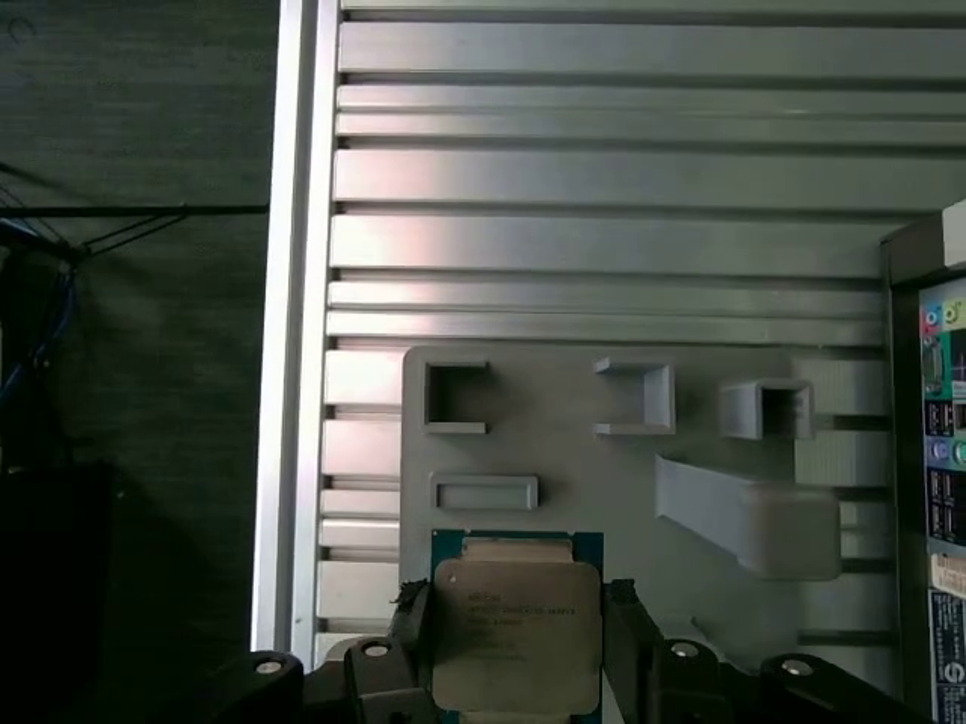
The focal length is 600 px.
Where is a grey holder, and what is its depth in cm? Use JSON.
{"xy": [779, 528], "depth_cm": 19.0}
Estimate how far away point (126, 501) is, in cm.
117.3
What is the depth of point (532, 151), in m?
0.351
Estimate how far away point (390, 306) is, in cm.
34.8
